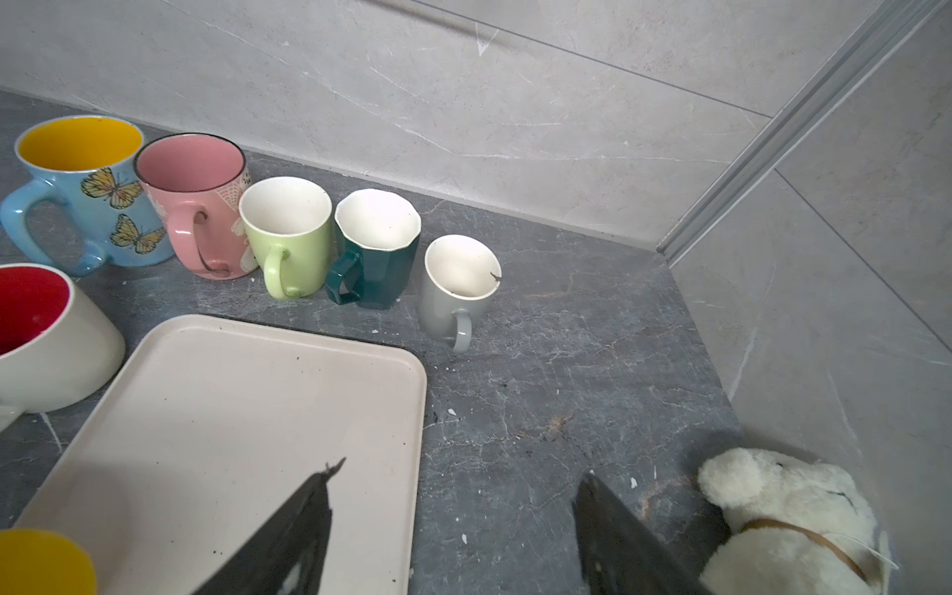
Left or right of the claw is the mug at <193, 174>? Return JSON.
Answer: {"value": "left"}
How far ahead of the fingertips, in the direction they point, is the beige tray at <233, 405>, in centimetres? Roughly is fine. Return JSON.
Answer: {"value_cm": 17}
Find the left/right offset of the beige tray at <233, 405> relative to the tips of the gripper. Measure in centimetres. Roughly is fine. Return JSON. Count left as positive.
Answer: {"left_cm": 21}
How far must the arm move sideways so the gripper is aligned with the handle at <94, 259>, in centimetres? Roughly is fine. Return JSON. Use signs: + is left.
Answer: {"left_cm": 36}
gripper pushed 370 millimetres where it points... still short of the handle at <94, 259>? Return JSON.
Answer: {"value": false}
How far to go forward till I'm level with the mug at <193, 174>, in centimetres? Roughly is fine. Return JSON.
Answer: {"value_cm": 28}
